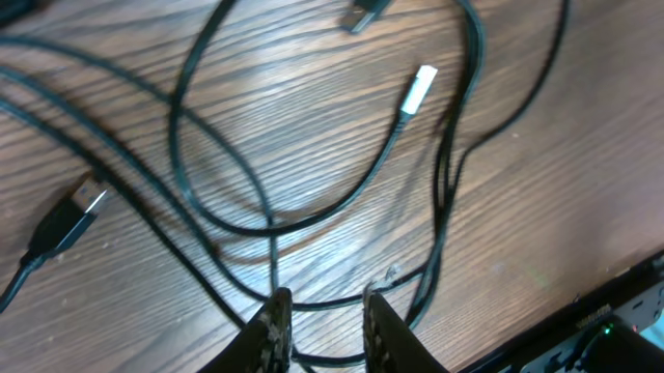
the depth at the spot at (542, 216)? Tell me briefly. Looks like 28.8 centimetres.
is the spot at (504, 125) further away than 10 centimetres from cam
(Y/N) Y
Depth of the spot at (158, 99) from the viewer? Tell me briefly. Estimated at 15.7 centimetres.
